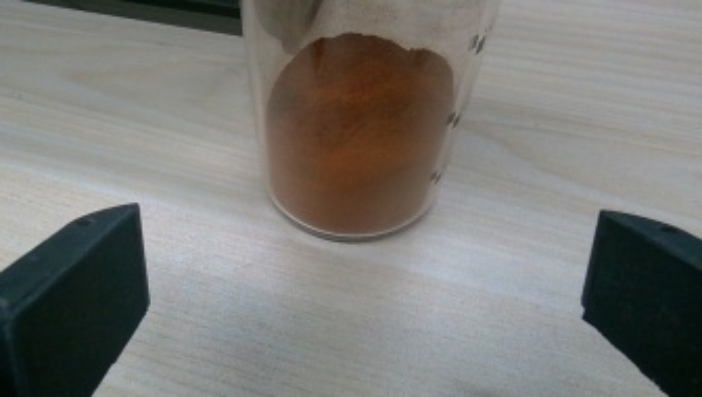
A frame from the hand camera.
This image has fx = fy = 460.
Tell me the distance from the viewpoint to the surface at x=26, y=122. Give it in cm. 20.5
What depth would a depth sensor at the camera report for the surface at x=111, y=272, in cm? 7.5
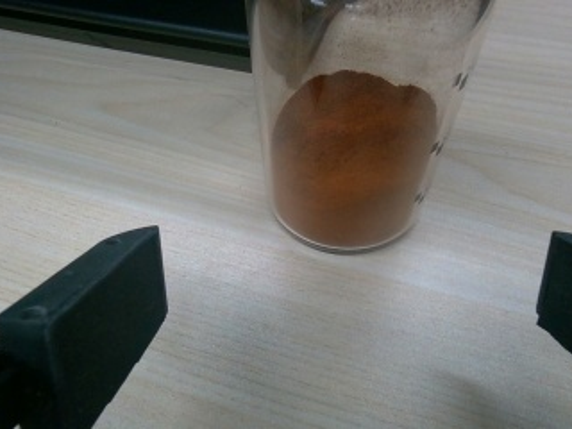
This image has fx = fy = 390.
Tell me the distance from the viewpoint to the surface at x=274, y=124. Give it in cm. 13.4
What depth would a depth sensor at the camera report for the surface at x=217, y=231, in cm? 18.0
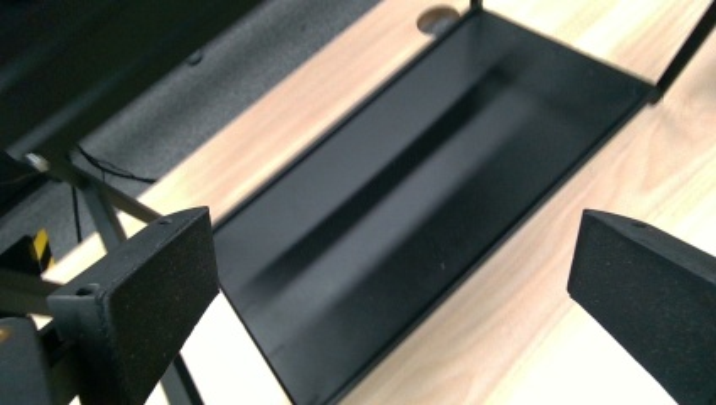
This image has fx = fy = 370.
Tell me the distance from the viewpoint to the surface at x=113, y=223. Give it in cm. 30.9
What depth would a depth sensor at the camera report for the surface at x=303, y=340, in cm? 34.5
